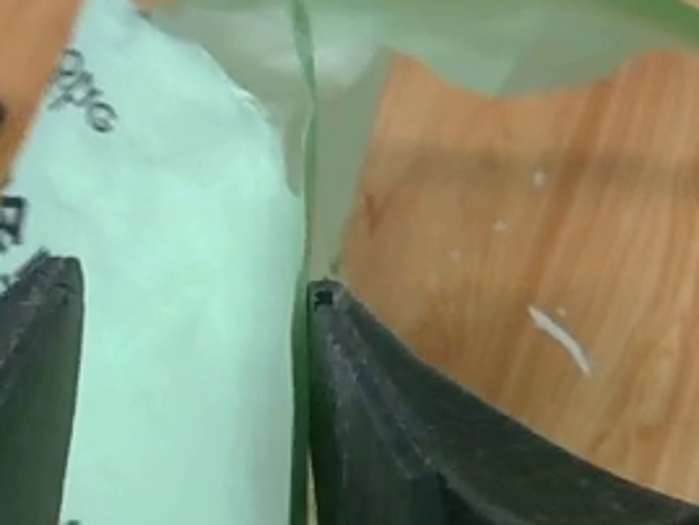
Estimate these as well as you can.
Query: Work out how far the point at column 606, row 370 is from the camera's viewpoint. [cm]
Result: 38.3 cm.
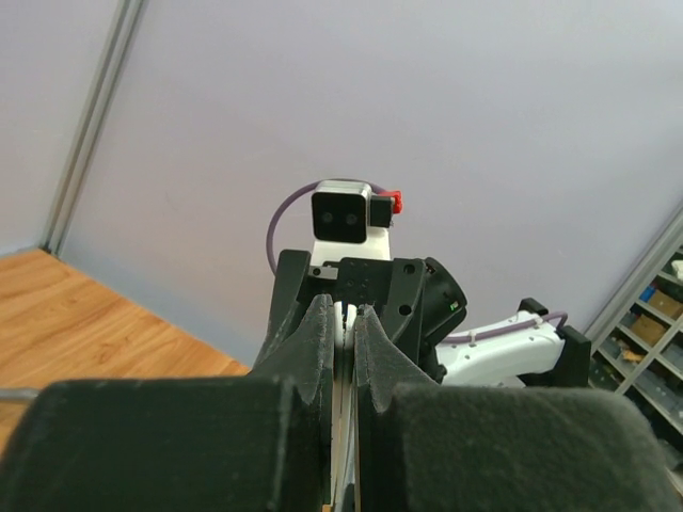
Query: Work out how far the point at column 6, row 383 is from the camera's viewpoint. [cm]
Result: 53.8 cm.
